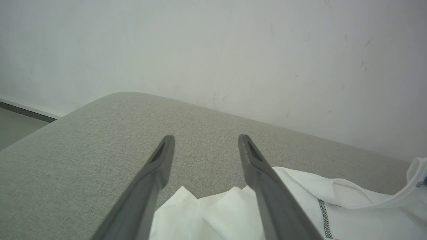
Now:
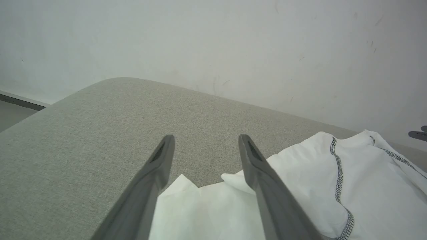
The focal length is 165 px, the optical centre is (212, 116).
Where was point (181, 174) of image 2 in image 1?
[182, 186]
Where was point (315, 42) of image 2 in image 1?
[309, 61]
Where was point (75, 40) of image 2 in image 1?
[83, 55]
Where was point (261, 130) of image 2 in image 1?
[257, 144]
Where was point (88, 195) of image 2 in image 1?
[97, 204]
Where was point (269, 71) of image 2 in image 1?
[266, 87]
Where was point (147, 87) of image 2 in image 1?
[151, 102]
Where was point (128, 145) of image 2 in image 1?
[133, 158]
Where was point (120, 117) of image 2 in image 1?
[126, 131]
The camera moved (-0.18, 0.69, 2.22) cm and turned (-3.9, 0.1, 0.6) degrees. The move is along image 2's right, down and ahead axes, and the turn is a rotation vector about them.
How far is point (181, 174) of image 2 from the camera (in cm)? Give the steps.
Match in image 1: (182, 186)
Lens distortion: small
With the camera's turn undone = (182, 186) rotated by (3.9, -0.1, -0.6) degrees = (183, 173)
Parallax in x = 183 − 181 = 2 px, too small to triangulate
Depth ≈ 19.4 cm
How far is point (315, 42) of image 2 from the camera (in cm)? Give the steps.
Match in image 1: (309, 61)
Lens distortion: small
With the camera's turn undone = (309, 61) rotated by (3.9, -0.1, -0.6) degrees = (310, 47)
Parallax in x = 310 − 315 = -5 px, too small to triangulate
Depth ≈ 44.3 cm
